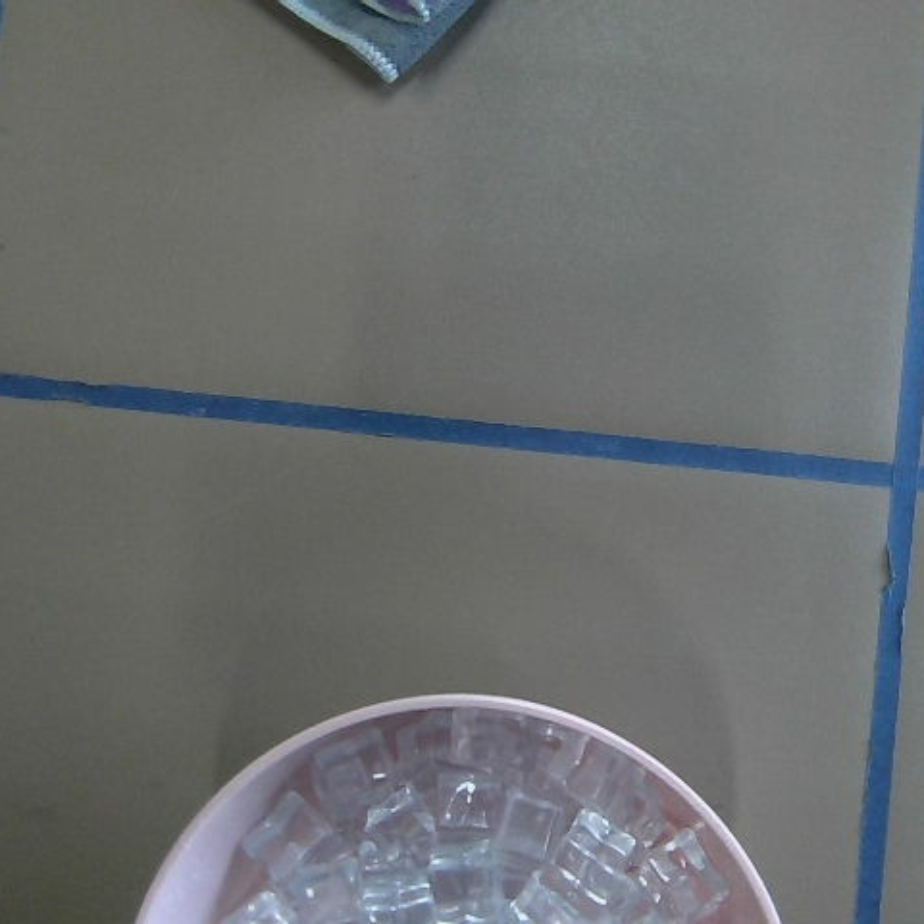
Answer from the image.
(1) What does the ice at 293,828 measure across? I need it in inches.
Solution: About 0.9 inches.
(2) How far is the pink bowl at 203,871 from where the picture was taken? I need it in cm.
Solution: About 28.5 centimetres.
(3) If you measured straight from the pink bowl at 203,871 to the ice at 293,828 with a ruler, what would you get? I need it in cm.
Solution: About 3.2 centimetres.
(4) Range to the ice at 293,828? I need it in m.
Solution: About 0.307 metres.
